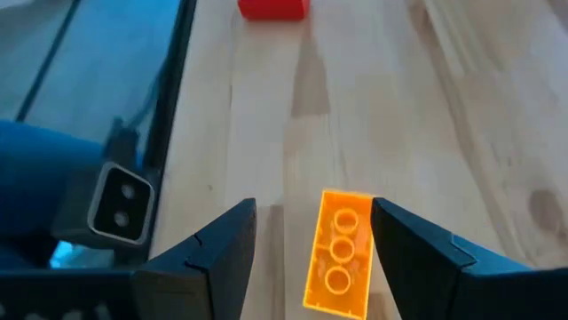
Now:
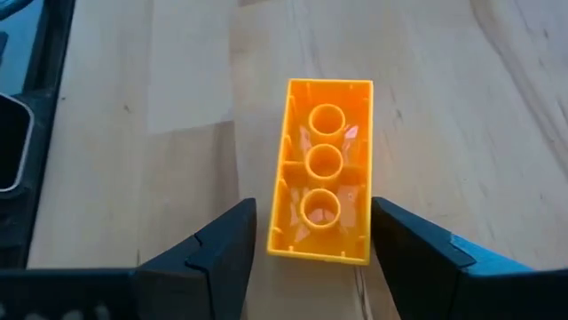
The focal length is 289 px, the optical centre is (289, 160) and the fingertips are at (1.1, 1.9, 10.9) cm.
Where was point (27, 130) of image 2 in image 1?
[148, 200]
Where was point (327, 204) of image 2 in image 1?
[342, 277]
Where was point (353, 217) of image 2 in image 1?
[358, 288]
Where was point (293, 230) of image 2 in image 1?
[319, 292]
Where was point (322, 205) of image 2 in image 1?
[339, 278]
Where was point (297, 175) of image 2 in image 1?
[325, 255]
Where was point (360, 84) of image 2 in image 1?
[368, 199]
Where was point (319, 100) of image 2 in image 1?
[341, 205]
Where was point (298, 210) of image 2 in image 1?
[324, 279]
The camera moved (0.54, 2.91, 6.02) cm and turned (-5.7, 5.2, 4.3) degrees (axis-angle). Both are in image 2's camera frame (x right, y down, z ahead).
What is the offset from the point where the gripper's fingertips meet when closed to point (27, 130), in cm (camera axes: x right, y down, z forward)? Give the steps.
In image 1: (148, 200)
Lens distortion: small
With the camera's turn undone = (148, 200) rotated by (5.7, -5.2, -4.3) degrees = (118, 184)
Disparity in x = 118 − 27 = 91 px
Pixels from centre = 118 − 289 = -171 px
Depth = (focal length × move right − pixels from centre × move ahead) / disparity = (289 × 0.54 − (-171) × 6.02) / 91 = (156.06 − (-1029.42)) / 91 = 1185.48 / 91 = 13.0 cm
Right of the camera ≈ -12.0 cm
Down from the camera ≈ -1.4 cm
From the fingertips = (right, down, depth) − fingertips = (-12.0, -1.4, 13.0) − (1.1, 1.9, 10.9) = (-13.1, -3.3, 2.1) cm
If I closed now, would that point be between the fingertips? no
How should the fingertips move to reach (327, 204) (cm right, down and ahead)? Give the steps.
In image 1: (342, 277)
Lens distortion: small
With the camera's turn undone = (342, 277) rotated by (5.7, -5.2, -4.3) degrees = (321, 240)
Disparity in y = 240 − 204 = 36 px
Pixels from centre = 240 − 160 = 80 px
Depth = (focal length × move down − pixels from centre × move ahead) / disparity = (289 × 2.91 − 80 × 6.02) / 36 = (840.99 − 481.6) / 36 = 359.39 / 36 = 10.0 cm
Right of the camera = (x − centre x) × depth / focal length = (327 − 289) × 10.0 / 289 = 1.3 cm
Down from the camera = (y − centre y) × depth / focal length = (204 − 160) × 10.0 / 289 = 1.5 cm
From the fingertips = (right, down, depth) − fingertips = (1.3, 1.5, 10.0) − (1.1, 1.9, 10.9) = (0.2, -0.4, -0.9) cm
If I closed now, would that point be between the fingertips? yes
